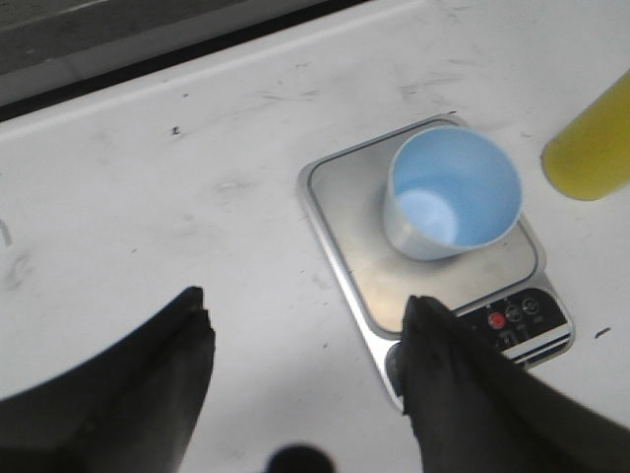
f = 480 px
**Question:** distance from camera to point <78, 316>? A rough figure will do. Use a full sentence.
**Answer:** The estimated depth of point <78, 316> from the camera is 14in.

**Question:** Which of these is closer to the viewer: point <377, 258> or point <510, 457>? Use a full sentence.
**Answer:** Of point <377, 258> and point <510, 457>, the one in front from the camera's view is point <510, 457>.

**Question:** Determine whether point <370, 117> is positioned farther from the camera than point <202, 343>. Answer yes or no.
**Answer:** yes

**Question:** Does point <90, 432> or point <346, 174> sit farther from the camera? Use a full sentence.
**Answer:** Comparing how far point <90, 432> and point <346, 174> are from the camera, the farther is point <346, 174>.

**Question:** what's the real distance point <90, 432> to point <78, 316>
A rough figure will do. Use a full sentence.
**Answer:** The estimated distance from point <78, 316> to point <90, 432> is 13in.

